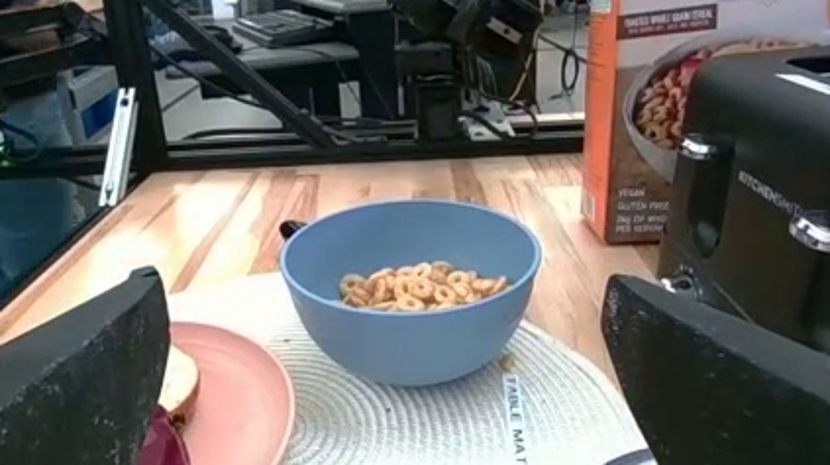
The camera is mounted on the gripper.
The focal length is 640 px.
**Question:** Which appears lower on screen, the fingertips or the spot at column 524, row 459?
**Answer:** The spot at column 524, row 459.

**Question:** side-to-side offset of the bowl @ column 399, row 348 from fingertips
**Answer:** Right: 2.5cm.

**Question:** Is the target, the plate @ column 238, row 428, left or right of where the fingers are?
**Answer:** Left.

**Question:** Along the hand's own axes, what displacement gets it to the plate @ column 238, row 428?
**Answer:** Left: 5.7cm; down: 17.7cm; forward: 17.2cm.

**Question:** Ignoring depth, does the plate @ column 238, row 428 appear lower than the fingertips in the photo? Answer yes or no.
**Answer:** Yes.

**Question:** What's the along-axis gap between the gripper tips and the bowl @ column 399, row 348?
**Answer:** 17.4cm.

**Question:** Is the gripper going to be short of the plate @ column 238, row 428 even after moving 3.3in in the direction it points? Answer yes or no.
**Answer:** Yes.

